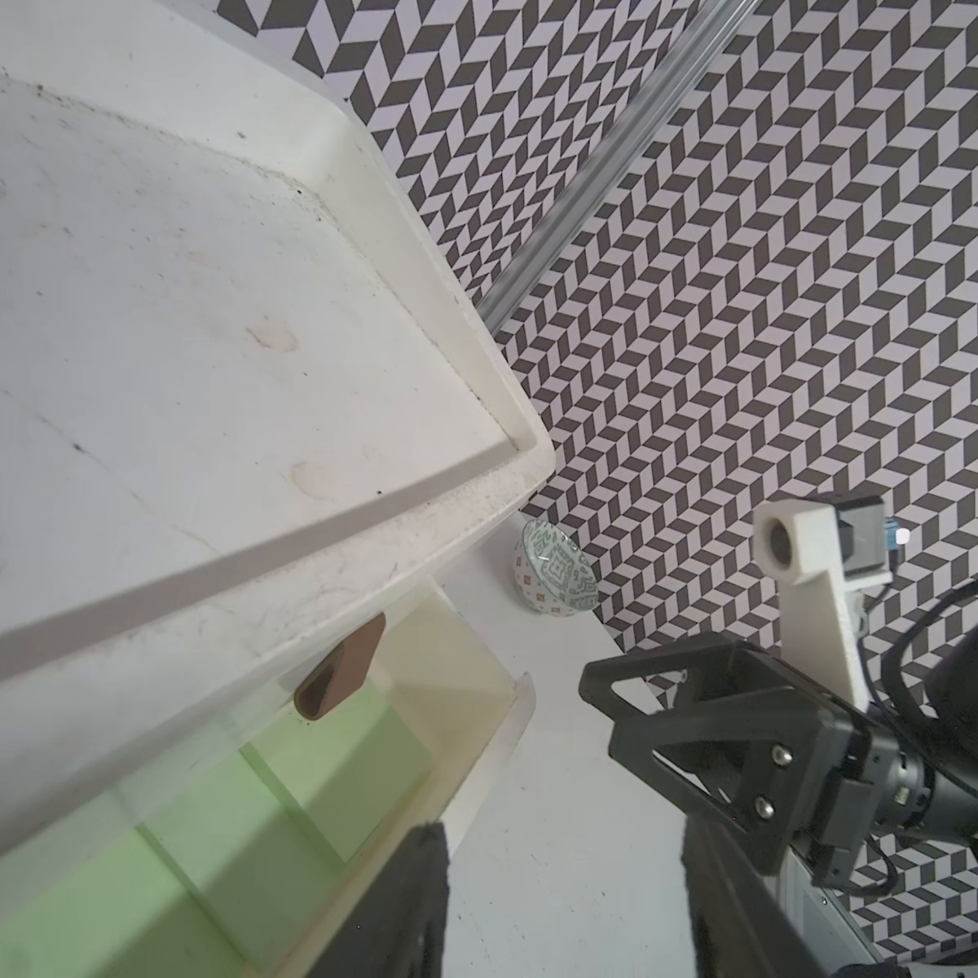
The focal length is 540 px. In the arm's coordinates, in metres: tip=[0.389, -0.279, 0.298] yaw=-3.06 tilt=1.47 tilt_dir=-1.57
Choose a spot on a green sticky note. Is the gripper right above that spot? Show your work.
Green sticky note: pixel (227, 837)
Going straight down, the gripper lands at: (421, 917)
Offset right in the picture ≈ -0.015 m
Offset up in the picture ≈ 0.065 m
Picture right, in the arm's axes = (cos(yaw), sin(yaw)) = (cos(-3.06), sin(-3.06)) = (-0.997, -0.082)
Picture up, in the arm's axes = (-sin(yaw), cos(yaw)) = (0.082, -0.997)
Move = offset right * picture right + offset up * picture up = -0.015 * (-0.997, -0.082) + 0.065 * (0.082, -0.997) = (0.020, -0.064) m
Goal = tip + move = (0.389, -0.279) + (0.020, -0.064) = (0.409, -0.343) m
Distance to move = sqrt(0.020^2 + (-0.064)^2) = 0.067 m
Lined up (within 0.02 m)? 0.067 >= 0.02, so no
